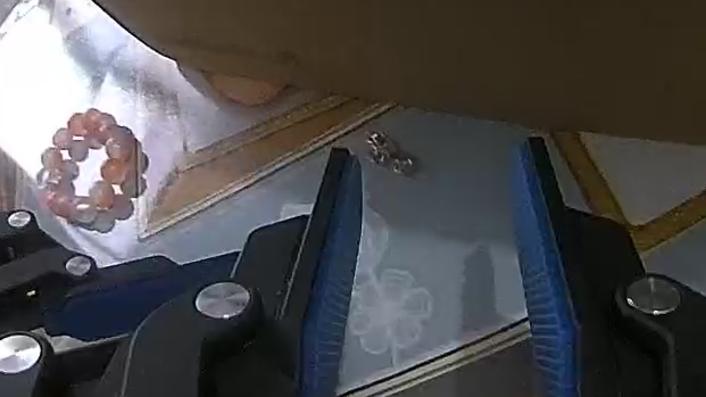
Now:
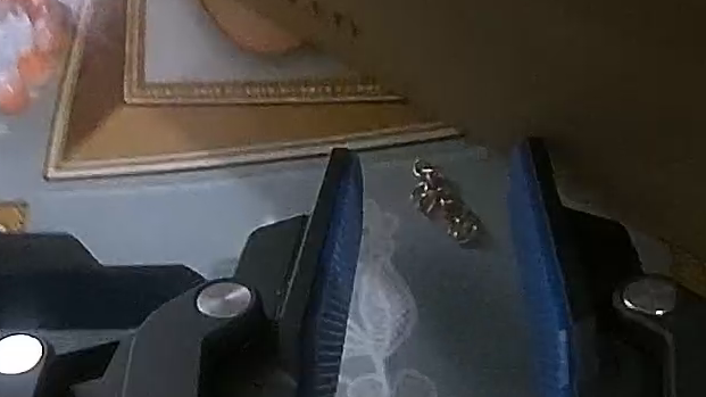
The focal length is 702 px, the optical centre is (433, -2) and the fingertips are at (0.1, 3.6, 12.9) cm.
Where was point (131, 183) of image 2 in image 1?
[197, 218]
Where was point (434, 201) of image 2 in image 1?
[383, 155]
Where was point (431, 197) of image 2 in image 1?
[380, 153]
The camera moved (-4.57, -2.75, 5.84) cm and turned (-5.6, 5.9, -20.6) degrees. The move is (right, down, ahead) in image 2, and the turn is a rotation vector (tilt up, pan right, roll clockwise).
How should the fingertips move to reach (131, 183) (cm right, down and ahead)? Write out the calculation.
Same point in image 1: (197, 218)
Lens distortion: large, but it has little effect on this depth
Corrected for the turn = (197, 218) rotated by (5.6, -5.9, 20.6) degrees = (67, 43)
Shift in y = 43 - 183 = -140 px
Pixels from centre = 43 - (-2) = 45 px
Depth = (focal length · move down - pixels from centre · move ahead) / shift = (702 · (-2.75) - 45 · 5.84) / (-140) = (-1930.5 - 262.8) / (-140) = -2193.3 / (-140) = 15.7 cm
Right of the camera ≈ -7.4 cm
Down from the camera ≈ 4.5 cm
From the fingertips = (right, down, depth) - fingertips = (-7.4, 4.5, 15.7) - (0.1, 3.6, 12.9) = (-7.5, 0.9, 2.8) cm
Between the fingers? no
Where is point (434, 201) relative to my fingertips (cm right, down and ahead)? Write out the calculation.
Same point in image 1: (383, 155)
Lens distortion: small
Corrected for the turn = (383, 155) rotated by (5.6, -5.9, 20.6) degrees = (272, 47)
Shift in x = 272 - 434 = -162 px
Pixels from centre = 272 - 433 = -161 px
Depth = (focal length · move right - pixels from centre · move ahead) / shift = (702 · (-4.57) - (-161) · 5.84) / (-162) = (-3208.14 - (-940.24)) / (-162) = -2267.9 / (-162) = 14.0 cm
Right of the camera ≈ 0.0 cm
Down from the camera ≈ 4.2 cm
From the fingertips = (right, down, depth) - fingertips = (0.0, 4.2, 14.0) - (0.1, 3.6, 12.9) = (-0.1, 0.6, 1.1) cm
Between the fingers? maybe
